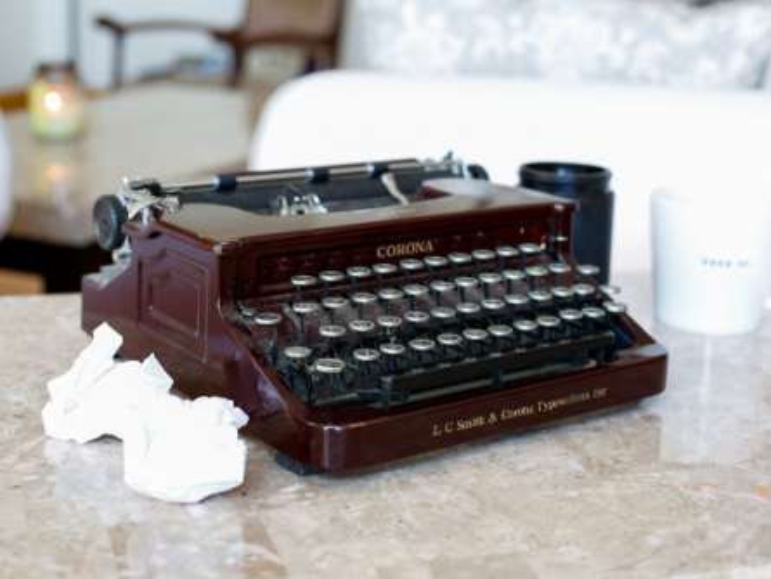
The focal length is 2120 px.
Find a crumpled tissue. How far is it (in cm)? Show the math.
Location: (148, 423)
Endpoints: (63, 375), (243, 479)
Span in pixels = sqrt((243 - 63)^2 + (479 - 375)^2) = 208 px
Actual span: about 11.6 cm
Distance = focal length * actual span / span in pixels = 2120 * 11.6 / 208 = 118.2 cm
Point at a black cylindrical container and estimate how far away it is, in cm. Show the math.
Location: (588, 205)
Endpoints: (553, 162), (609, 278)
Span in pixels = sqrt((609 - 553)^2 + (278 - 162)^2) = 129 px
Actual span: about 9.0 cm
Distance = focal length * actual span / span in pixels = 2120 * 9.0 / 129 = 147.9 cm
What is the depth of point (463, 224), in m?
1.344
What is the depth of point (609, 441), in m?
1.278
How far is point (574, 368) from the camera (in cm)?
131.7
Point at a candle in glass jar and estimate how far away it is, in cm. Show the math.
Location: (56, 103)
Endpoints: (54, 65), (58, 139)
Span in pixels = sqrt((58 - 54)^2 + (139 - 65)^2) = 74 px
Actual span: about 10.5 cm
Distance = focal length * actual span / span in pixels = 2120 * 10.5 / 74 = 300.8 cm
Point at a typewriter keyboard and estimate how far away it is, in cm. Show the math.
Location: (435, 326)
Endpoints: (255, 340), (622, 309)
Span in pixels = sqrt((622 - 255)^2 + (340 - 309)^2) = 368 px
Actual span: about 22.3 cm
Distance = focal length * actual span / span in pixels = 2120 * 22.3 / 368 = 128.5 cm
